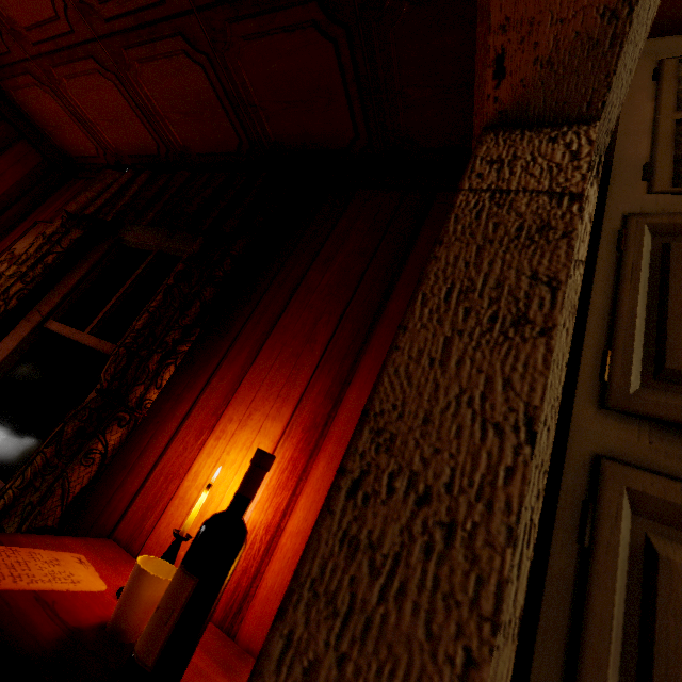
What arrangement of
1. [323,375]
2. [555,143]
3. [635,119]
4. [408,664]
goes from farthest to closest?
[323,375], [635,119], [555,143], [408,664]

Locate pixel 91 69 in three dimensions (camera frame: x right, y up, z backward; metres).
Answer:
(-1.63, 1.76, -2.22)

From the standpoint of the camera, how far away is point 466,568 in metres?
0.38

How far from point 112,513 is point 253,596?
67 cm

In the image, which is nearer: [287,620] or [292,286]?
[287,620]

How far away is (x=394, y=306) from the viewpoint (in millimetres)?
1437

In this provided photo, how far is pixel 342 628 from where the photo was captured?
0.38 meters

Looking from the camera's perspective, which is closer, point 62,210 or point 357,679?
point 357,679

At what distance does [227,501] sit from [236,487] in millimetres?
51

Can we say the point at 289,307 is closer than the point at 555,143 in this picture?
No

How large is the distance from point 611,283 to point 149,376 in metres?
1.53

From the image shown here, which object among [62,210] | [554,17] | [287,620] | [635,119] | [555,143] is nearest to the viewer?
[287,620]

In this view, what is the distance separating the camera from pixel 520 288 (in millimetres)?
541

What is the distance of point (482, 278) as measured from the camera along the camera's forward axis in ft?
1.87

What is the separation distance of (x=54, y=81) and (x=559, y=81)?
3354 millimetres

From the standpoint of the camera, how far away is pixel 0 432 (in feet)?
5.78

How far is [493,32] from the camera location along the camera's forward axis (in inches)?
25.3

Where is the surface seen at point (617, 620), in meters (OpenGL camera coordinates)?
(0.36, -0.36, -0.44)

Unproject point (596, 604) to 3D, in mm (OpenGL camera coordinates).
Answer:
(339, -350, -452)

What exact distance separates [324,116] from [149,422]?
5.73 feet

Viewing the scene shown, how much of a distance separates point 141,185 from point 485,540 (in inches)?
107

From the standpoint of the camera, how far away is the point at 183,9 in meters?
1.65

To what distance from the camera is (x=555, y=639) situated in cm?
45
